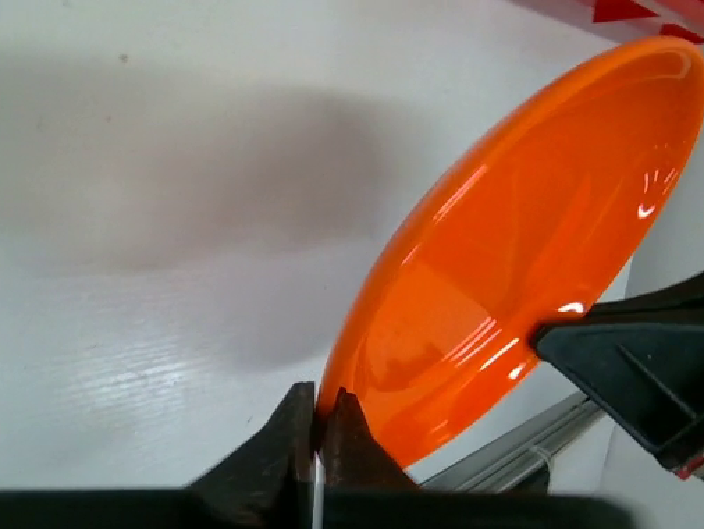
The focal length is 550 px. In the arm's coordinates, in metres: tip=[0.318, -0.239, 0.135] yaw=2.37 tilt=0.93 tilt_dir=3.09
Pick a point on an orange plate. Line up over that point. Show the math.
Orange plate: at (530, 226)
Going straight down, the gripper lands at: (130, 311)
Offset right in the image ≈ 0.089 m
Offset up in the image ≈ 0.040 m
Image right, in the arm's axes = (cos(yaw), sin(yaw)) = (cos(2.37), sin(2.37)) = (-0.717, 0.697)
Image up, in the arm's axes = (-sin(yaw), cos(yaw)) = (-0.697, -0.717)
Move = offset right * image right + offset up * image up = 0.089 * (-0.717, 0.697) + 0.040 * (-0.697, -0.717) = (-0.092, 0.033) m
Target = tip + move = (0.318, -0.239) + (-0.092, 0.033) = (0.226, -0.206) m
Distance to move = sqrt((-0.092)^2 + 0.033^2) = 0.098 m
Lined up before moving (within 0.02 m)? 0.098 >= 0.02, so no
